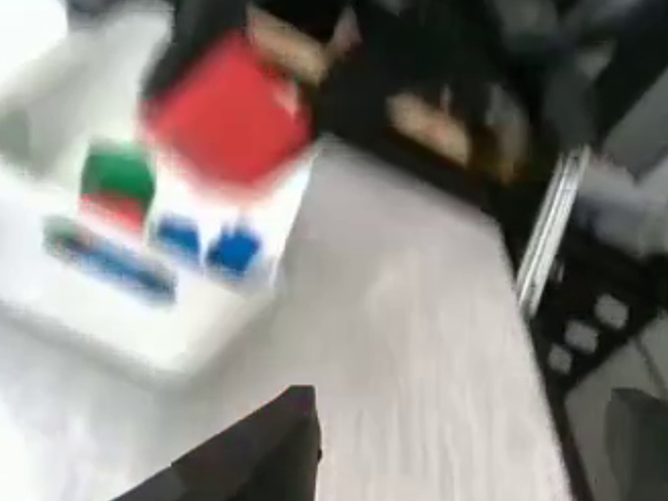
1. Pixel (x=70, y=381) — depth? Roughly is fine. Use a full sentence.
From the viewpoint of this photo, pixel (x=70, y=381) is 12 inches away.
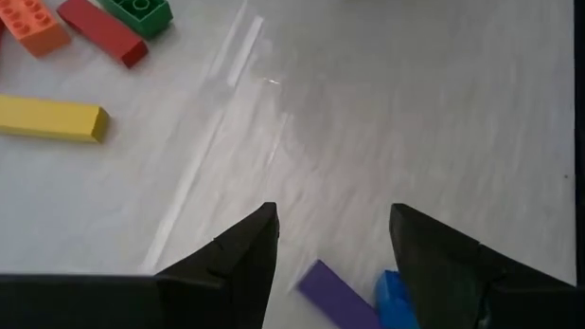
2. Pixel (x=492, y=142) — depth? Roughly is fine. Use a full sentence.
From the viewpoint of this photo, pixel (x=492, y=142) is 11 inches away.
